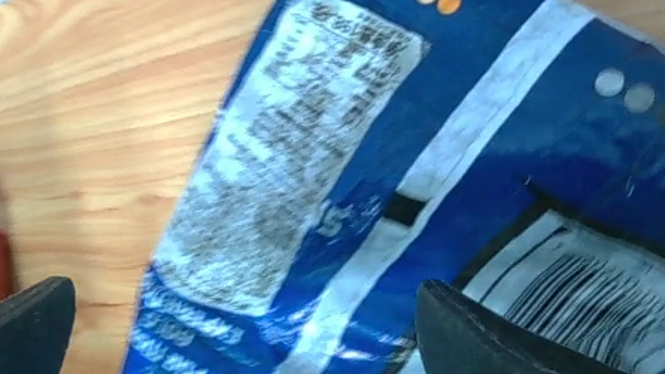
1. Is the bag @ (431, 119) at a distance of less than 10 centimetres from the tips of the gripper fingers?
Yes.
